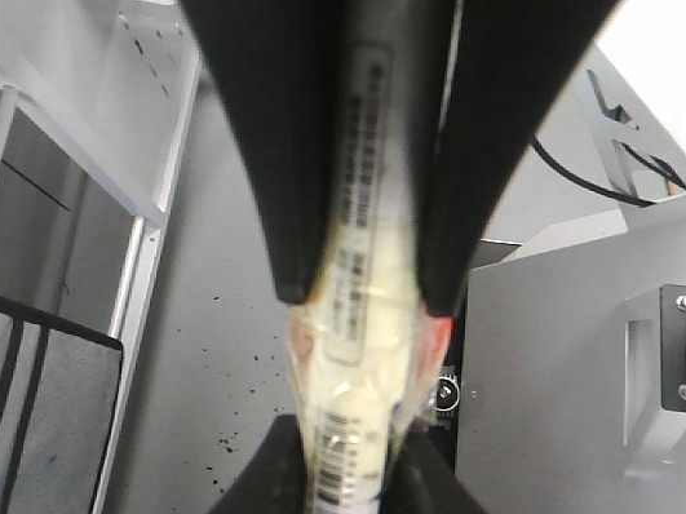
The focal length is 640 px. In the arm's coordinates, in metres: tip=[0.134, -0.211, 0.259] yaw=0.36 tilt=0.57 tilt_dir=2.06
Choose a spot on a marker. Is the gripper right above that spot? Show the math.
Marker: at (353, 373)
Spot straight below the gripper: (344, 464)
Gap right in the picture ≈ 0.002 m
Gap up in the picture ≈ 0.014 m
Picture right, in the arm's axes = (cos(yaw), sin(yaw)) = (cos(0.36), sin(0.36)) = (0.936, 0.352)
Picture up, in the arm's axes = (-sin(yaw), cos(yaw)) = (-0.352, 0.936)
Move = gap right × picture right + gap up × picture up = 0.002 × (0.936, 0.352) + 0.014 × (-0.352, 0.936) = (-0.003, 0.014) m
Goal = tip + move = (0.134, -0.211) + (-0.003, 0.014) = (0.131, -0.197) m
Length of the move = √((-0.003)² + 0.014²) = 0.014 m
Lined up (within 0.02 m)? 0.014 < 0.02, so yes
